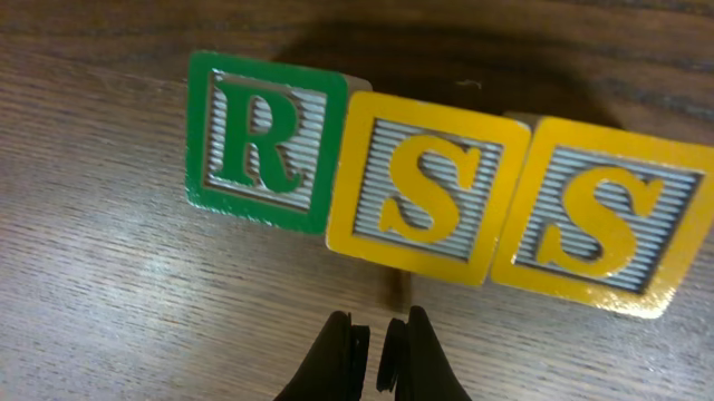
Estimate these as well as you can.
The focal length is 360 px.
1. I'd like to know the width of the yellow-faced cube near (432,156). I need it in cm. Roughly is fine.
3 centimetres
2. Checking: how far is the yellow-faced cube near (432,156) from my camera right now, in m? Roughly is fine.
0.06 metres
